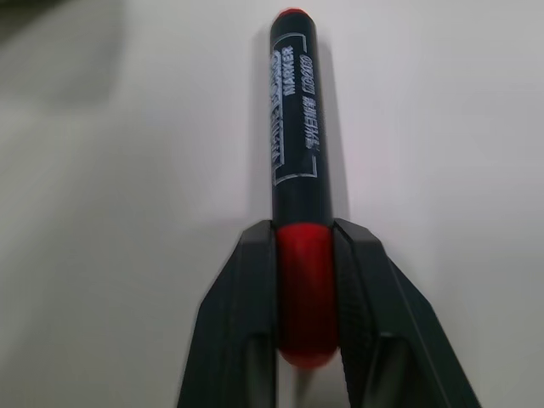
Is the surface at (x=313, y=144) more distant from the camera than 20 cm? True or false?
false
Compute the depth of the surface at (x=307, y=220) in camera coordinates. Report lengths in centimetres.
~8.8 cm
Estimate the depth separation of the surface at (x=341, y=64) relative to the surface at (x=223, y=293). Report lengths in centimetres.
~6.9 cm
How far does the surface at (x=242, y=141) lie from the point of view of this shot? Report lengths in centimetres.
~12.2 cm
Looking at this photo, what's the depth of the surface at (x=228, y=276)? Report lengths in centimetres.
~7.0 cm
